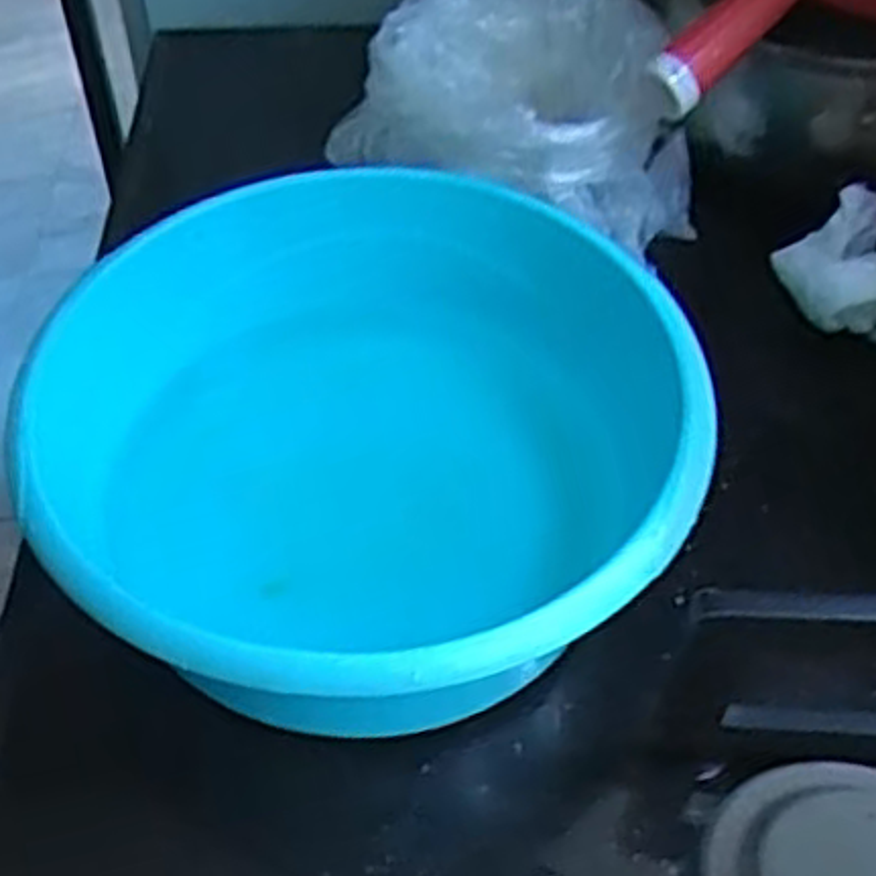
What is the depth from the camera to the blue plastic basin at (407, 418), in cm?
59.9
